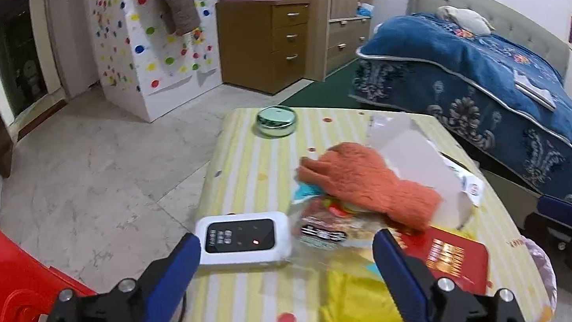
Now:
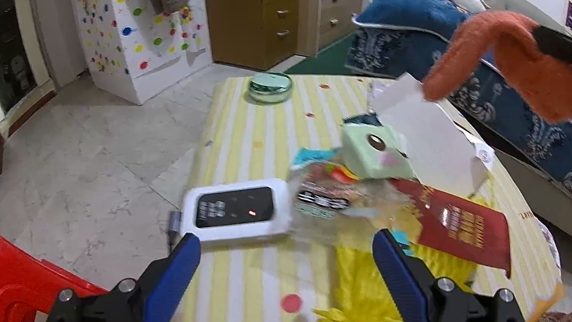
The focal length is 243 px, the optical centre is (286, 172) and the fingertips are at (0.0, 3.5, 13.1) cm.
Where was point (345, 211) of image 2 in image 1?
[343, 243]
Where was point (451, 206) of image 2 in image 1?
[433, 239]
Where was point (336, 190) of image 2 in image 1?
[333, 224]
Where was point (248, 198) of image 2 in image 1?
[252, 228]
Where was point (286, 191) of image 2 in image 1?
[286, 224]
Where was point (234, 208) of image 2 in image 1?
[240, 236]
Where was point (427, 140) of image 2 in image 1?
[419, 175]
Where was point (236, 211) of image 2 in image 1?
[242, 239]
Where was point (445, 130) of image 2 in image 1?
[435, 166]
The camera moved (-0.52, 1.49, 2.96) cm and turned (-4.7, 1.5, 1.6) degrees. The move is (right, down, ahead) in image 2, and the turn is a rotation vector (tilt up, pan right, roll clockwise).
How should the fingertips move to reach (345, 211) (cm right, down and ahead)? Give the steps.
In image 1: (343, 243)
Lens distortion: small
Corrected for the turn = (343, 243) rotated by (4.7, -1.5, -1.6) degrees = (337, 220)
Shift in y = 220 − 211 = 9 px, too small to triangulate
Depth ≈ 17.9 cm
Right of the camera ≈ 4.5 cm
Down from the camera ≈ 2.9 cm
Offset = (right, down, depth) − fingertips = (4.5, 2.9, 17.9) − (0.0, 3.5, 13.1) = (4.5, -0.6, 4.8) cm
Would closing now pinch that exact spot? no
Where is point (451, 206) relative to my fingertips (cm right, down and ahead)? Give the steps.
In image 1: (433, 239)
Lens distortion: too large to triangulate
Depth ≈ 17.8 cm
Right of the camera ≈ 14.7 cm
Down from the camera ≈ 3.0 cm
Offset = (right, down, depth) − fingertips = (14.7, 3.0, 17.8) − (0.0, 3.5, 13.1) = (14.7, -0.5, 4.7) cm
Would closing now pinch that exact spot? no
